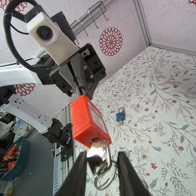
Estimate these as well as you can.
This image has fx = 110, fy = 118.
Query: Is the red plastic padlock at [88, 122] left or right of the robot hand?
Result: left
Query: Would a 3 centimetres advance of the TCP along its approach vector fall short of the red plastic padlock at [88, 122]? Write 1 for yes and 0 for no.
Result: 0
